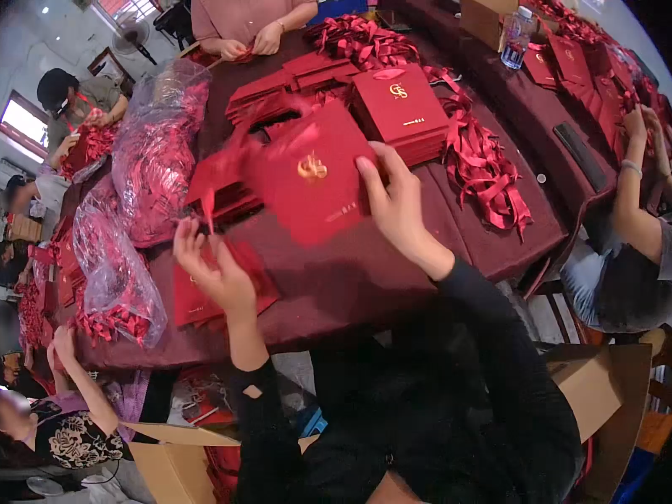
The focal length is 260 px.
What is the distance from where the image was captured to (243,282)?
0.278 metres

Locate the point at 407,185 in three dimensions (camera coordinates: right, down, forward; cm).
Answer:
(7.9, -7.3, 26.9)

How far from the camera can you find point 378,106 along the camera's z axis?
1.270ft

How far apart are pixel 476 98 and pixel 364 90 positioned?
0.316 meters

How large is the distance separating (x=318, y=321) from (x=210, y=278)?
0.228m

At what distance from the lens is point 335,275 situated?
0.439 meters

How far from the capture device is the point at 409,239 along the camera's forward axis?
0.933 feet

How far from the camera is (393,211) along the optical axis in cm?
27.6

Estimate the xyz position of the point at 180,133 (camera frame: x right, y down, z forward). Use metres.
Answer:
(-0.376, -0.294, 0.502)

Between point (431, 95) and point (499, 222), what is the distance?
26.2cm

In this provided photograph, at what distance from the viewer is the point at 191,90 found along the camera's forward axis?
1.798 ft

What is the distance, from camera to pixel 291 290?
44.2cm

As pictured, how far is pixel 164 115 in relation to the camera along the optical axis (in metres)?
0.481

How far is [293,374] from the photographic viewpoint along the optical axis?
1.088m

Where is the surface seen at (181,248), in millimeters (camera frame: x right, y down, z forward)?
(-176, -4, 257)
